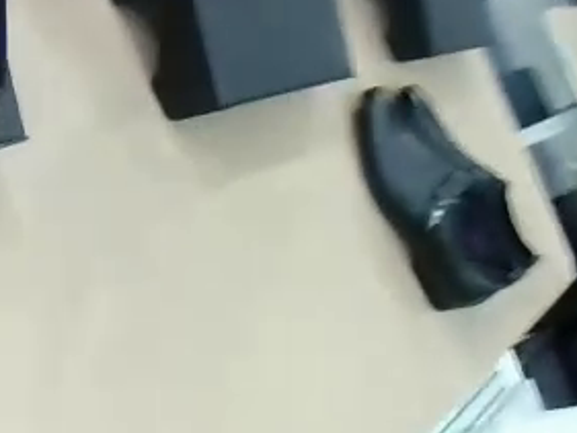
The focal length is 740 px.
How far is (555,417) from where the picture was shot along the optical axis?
1.014m

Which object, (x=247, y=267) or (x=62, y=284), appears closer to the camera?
(x=62, y=284)

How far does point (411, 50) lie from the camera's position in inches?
36.75

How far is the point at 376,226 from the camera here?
80.1 centimetres

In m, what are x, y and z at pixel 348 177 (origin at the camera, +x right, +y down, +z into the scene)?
(0.063, -0.042, 0.793)

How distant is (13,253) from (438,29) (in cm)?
62.9

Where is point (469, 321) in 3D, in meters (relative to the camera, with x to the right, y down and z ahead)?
(0.217, 0.125, 0.870)

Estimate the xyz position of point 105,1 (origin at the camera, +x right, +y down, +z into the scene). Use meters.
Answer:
(-0.164, -0.193, 0.635)

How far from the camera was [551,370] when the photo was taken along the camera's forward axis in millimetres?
2817

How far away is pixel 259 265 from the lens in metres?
0.657

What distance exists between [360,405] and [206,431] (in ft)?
0.612

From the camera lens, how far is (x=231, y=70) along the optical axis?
2.018 ft

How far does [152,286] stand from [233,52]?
20.6cm

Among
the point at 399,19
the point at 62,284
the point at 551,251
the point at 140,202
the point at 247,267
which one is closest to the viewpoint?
the point at 62,284

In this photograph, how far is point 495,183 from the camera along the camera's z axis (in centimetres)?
81.8

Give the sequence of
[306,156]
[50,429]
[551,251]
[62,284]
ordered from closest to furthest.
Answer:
[50,429], [62,284], [306,156], [551,251]

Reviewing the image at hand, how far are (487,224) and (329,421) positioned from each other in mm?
299

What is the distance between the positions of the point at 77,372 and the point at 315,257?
287 millimetres

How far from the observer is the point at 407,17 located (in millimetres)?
923

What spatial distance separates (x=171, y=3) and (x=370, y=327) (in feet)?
1.210

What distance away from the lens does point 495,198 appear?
821 millimetres

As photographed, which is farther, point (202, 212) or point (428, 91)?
point (428, 91)

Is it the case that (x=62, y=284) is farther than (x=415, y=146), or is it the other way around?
(x=415, y=146)
